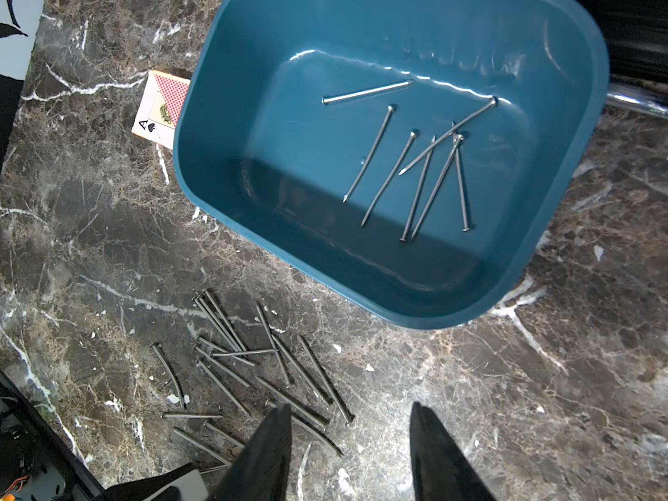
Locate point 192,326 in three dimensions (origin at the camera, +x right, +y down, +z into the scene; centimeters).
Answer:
(-14.0, 7.1, 28.5)

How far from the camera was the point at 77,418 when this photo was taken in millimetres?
345

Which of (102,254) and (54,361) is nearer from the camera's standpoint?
(102,254)

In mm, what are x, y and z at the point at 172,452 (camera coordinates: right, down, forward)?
(-159, 187, 282)

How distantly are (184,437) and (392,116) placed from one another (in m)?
0.332

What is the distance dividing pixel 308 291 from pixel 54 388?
37.9 cm

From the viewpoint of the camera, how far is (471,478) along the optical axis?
6.1 cm

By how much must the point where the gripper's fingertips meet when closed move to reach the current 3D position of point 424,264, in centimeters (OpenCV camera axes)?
(6.0, -4.3, 10.3)

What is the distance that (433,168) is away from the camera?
0.201 metres

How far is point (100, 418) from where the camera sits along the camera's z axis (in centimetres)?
32.8

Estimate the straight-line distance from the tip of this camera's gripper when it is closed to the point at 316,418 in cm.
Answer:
14.7

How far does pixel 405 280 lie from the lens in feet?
0.658

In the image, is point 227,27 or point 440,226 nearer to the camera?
point 440,226

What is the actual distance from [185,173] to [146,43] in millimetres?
244

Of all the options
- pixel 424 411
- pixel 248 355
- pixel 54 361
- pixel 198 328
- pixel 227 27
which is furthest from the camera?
pixel 54 361

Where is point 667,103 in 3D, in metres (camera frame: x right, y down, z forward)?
(0.183, -0.075, 0.146)

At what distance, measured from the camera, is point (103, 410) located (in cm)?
32.8

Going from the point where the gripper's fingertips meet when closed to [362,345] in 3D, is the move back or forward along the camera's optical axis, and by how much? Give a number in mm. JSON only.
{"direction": "forward", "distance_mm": 121}

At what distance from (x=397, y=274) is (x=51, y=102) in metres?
0.538

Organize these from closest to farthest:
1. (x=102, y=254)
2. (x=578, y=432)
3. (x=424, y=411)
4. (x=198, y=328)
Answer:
(x=424, y=411)
(x=578, y=432)
(x=198, y=328)
(x=102, y=254)

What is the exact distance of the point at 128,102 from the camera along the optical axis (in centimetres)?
35.2

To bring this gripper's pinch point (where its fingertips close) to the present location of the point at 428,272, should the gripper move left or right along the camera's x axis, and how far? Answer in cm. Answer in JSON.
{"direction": "right", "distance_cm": 6.2}

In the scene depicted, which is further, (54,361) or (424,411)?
(54,361)

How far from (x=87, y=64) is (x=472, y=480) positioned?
55.9cm

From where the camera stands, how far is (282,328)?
24.4cm

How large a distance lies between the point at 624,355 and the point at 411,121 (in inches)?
7.54

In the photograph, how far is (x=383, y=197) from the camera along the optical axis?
8.42 inches
